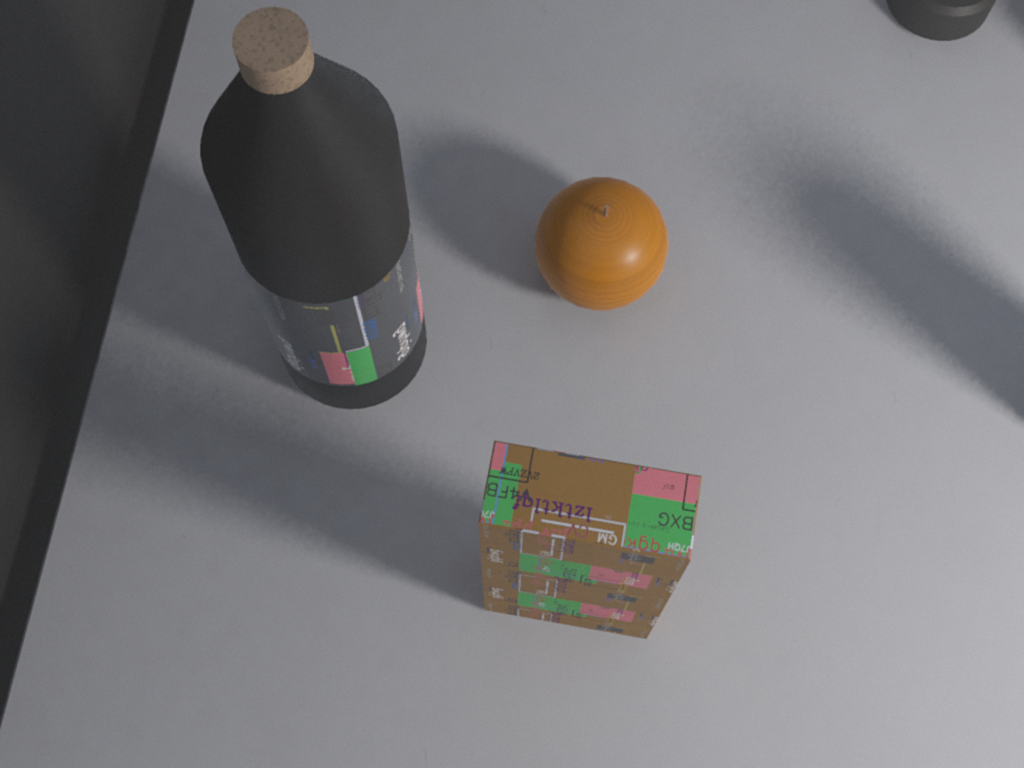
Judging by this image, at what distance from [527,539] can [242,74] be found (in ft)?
0.750

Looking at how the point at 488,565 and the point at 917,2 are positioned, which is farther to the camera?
the point at 917,2

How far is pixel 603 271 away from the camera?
30.27 inches

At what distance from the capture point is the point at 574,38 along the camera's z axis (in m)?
0.896

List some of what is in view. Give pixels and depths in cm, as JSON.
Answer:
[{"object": "box", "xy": [583, 538], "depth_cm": 57.8}]

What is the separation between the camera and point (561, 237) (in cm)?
77.3

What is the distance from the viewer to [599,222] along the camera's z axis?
0.767 metres

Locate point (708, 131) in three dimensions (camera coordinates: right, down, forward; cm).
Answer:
(12.6, -16.2, 87.1)

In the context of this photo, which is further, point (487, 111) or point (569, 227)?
point (487, 111)

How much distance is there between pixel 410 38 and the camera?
0.895 metres

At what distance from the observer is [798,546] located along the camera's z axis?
776mm

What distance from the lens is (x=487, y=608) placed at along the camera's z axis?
756mm

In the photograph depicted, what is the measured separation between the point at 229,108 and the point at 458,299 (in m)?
0.285

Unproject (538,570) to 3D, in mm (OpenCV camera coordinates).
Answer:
(13, 89, 644)

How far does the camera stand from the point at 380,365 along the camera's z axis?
753 mm

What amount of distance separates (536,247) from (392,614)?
8.95 inches

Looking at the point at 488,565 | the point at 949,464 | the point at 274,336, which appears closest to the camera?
the point at 488,565

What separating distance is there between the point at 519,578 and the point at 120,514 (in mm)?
257
